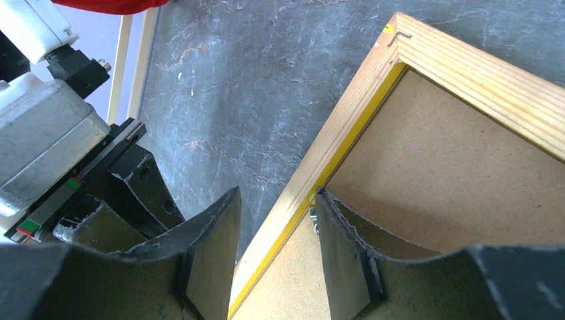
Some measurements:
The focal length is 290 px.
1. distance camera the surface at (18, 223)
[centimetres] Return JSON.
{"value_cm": 12.6}
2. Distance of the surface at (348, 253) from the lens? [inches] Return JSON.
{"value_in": 3.1}
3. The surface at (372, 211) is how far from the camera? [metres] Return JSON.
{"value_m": 0.132}
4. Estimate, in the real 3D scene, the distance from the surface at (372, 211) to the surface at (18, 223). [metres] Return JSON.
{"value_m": 0.158}
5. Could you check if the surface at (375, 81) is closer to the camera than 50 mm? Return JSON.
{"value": false}
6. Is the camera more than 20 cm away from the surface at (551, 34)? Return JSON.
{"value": false}
